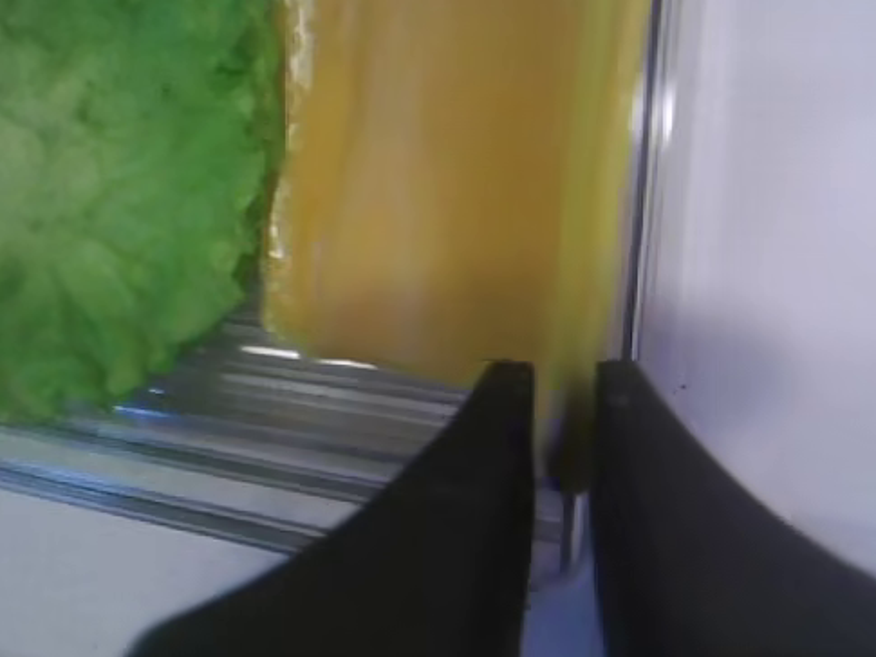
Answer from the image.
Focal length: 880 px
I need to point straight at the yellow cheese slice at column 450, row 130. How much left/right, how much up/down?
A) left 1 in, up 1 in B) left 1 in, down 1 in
A

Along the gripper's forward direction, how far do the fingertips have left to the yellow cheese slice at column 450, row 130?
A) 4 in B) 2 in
B

